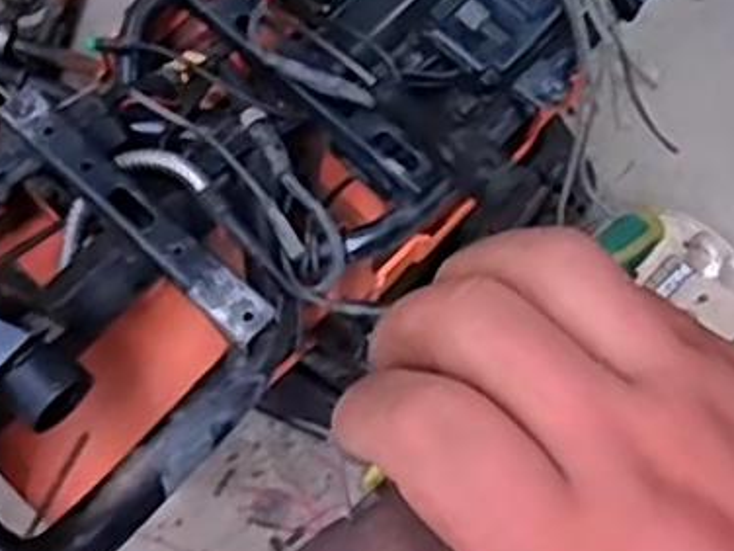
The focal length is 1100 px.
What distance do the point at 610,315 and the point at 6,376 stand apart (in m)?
0.39

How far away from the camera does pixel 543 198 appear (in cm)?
71.6

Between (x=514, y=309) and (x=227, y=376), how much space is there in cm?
37.7

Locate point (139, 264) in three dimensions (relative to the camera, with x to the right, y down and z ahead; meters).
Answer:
(-0.124, -0.006, 0.593)

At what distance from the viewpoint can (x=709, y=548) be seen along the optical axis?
209 mm

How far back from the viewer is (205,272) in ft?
1.86

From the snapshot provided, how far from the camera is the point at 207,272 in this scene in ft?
1.86

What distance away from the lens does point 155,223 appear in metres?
0.57

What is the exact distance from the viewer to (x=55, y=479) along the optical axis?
62.2 cm

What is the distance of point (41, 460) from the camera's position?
2.054 feet

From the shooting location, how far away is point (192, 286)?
1.856 ft

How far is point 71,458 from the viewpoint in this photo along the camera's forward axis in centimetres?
62.8

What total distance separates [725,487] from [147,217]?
413 millimetres

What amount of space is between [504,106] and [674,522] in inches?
17.19

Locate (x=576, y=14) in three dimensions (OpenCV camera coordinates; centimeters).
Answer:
(12.0, -14.9, 63.0)

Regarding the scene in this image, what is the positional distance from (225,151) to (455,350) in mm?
406

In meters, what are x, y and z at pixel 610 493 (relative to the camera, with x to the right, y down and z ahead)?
(0.045, 0.041, 0.210)
